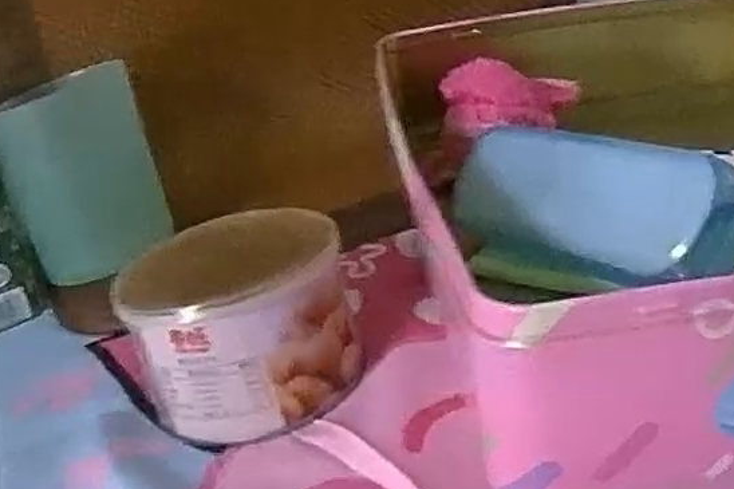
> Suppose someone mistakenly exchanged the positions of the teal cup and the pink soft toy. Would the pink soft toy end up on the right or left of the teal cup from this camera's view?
Left.
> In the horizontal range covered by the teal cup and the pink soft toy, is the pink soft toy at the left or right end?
Right.
